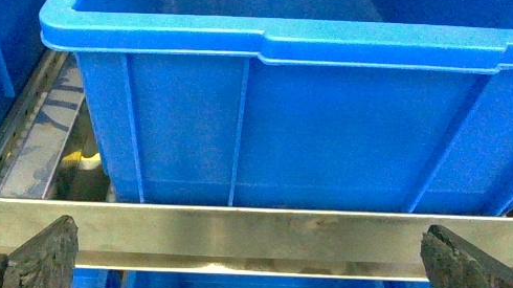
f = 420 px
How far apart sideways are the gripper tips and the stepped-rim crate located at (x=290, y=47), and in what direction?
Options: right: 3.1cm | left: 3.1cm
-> right: 3.1cm
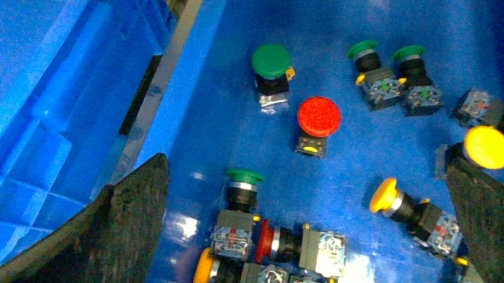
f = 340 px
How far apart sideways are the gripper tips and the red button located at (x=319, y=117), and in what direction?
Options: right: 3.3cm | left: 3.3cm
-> right: 3.3cm
